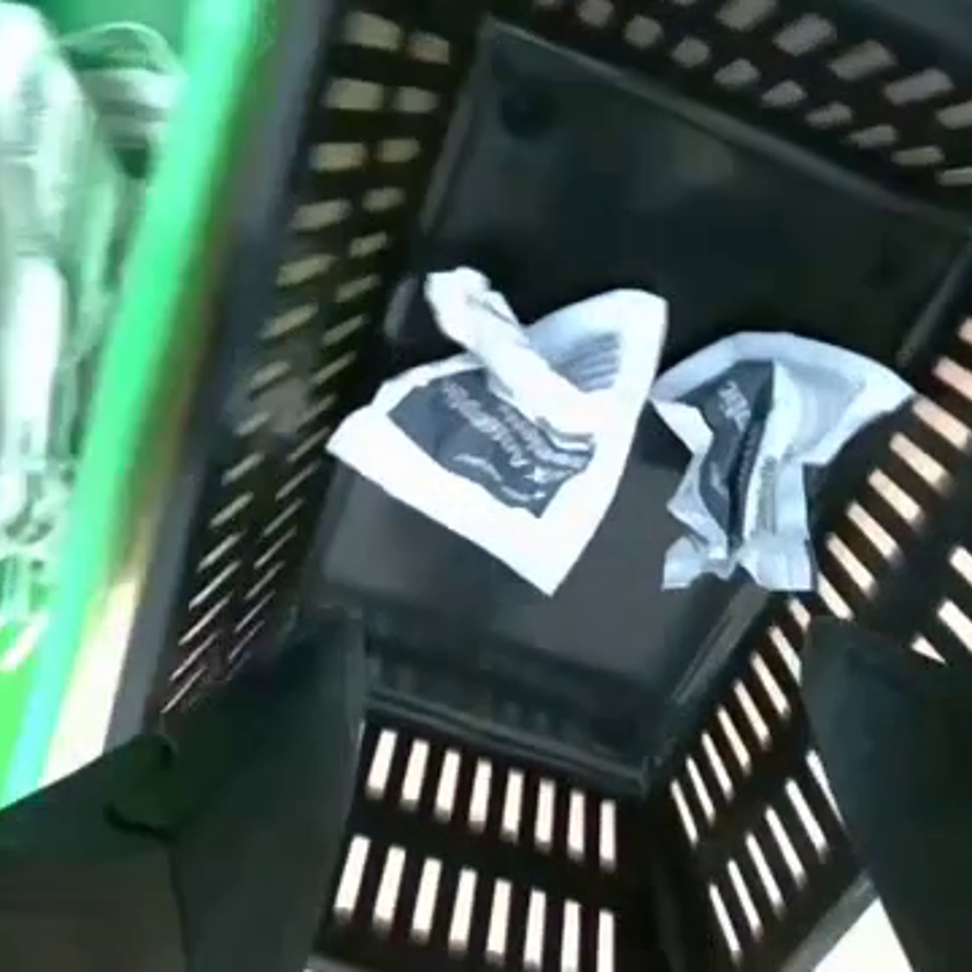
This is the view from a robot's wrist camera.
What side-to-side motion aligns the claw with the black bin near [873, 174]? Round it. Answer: About 0.04 m to the right.
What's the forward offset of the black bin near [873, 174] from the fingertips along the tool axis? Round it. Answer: Around 0.04 m to go.
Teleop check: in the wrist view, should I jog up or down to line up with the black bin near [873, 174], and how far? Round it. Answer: 0.06 m up in the wrist view.
